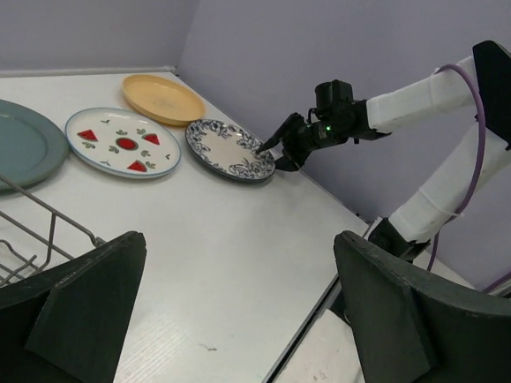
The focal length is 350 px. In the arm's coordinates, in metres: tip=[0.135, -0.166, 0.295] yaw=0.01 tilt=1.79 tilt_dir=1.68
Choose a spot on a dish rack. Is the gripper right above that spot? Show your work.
Dish rack: pixel (4, 275)
Where the gripper would land: below the picture
Gap right in the picture ≈ -0.166 m
Gap up in the picture ≈ 0.143 m
Picture right, in the arm's axes = (cos(yaw), sin(yaw)) = (cos(0.01), sin(0.01)) = (1.000, 0.010)
Picture up, in the arm's axes = (-sin(yaw), cos(yaw)) = (-0.010, 1.000)
Move = gap right × picture right + gap up × picture up = -0.166 × (1.000, 0.010) + 0.143 × (-0.010, 1.000) = (-0.167, 0.141) m
Target = tip + move = (0.135, -0.166) + (-0.167, 0.141) = (-0.032, -0.025) m
Length of the move = √((-0.167)² + 0.141²) = 0.219 m
Lined up (within 0.02 m)? 0.219 ≥ 0.02, so no
